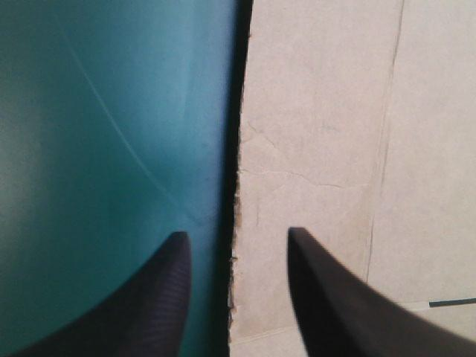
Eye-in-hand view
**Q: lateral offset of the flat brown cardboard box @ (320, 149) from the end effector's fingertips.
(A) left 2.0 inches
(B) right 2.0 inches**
(B) right 2.0 inches

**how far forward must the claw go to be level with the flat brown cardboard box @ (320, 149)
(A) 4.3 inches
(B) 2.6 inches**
(A) 4.3 inches

